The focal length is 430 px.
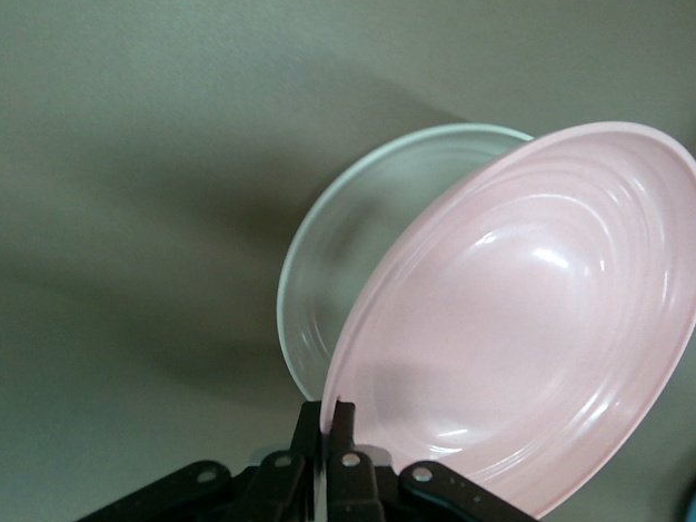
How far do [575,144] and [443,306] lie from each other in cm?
7.6

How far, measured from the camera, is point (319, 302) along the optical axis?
236 millimetres

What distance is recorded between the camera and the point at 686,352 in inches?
11.78

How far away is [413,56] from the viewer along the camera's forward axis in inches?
8.28

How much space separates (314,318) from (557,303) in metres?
0.12

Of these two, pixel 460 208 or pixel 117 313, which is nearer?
pixel 460 208

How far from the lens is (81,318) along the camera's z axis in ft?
0.73

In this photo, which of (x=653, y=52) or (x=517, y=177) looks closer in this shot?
(x=517, y=177)

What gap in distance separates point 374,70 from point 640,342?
0.18m

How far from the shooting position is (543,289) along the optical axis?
185 mm

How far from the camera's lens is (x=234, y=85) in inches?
7.86

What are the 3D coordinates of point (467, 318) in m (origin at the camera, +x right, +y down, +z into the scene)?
(0.050, 0.024, 0.180)

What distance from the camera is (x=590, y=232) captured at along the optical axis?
0.579 ft

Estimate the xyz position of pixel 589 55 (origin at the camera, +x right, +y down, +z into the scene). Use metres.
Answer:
(0.128, -0.109, 0.226)

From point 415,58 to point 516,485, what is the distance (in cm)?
21.6

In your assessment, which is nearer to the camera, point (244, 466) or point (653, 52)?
point (653, 52)

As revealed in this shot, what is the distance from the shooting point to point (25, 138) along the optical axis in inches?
7.53

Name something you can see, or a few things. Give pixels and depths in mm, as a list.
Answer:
- pale beige plate (517,316): 187 mm
